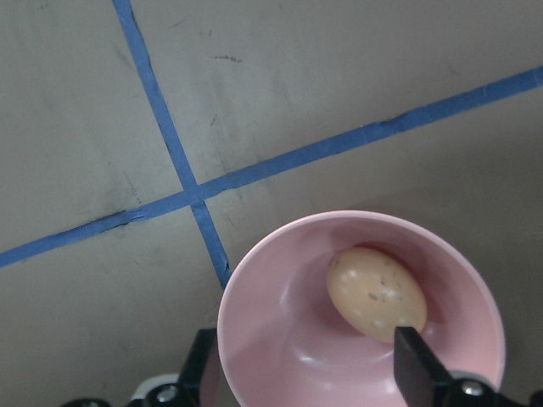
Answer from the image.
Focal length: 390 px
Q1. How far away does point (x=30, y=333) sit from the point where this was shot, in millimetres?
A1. 276 millimetres

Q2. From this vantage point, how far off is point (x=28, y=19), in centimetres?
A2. 24.0 centimetres

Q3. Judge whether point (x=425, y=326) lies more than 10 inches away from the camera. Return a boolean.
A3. false

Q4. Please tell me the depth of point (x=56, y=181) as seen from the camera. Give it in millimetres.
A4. 254 millimetres

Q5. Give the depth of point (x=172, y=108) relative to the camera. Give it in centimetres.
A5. 23.2 centimetres

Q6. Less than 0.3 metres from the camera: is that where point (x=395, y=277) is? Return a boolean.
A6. true

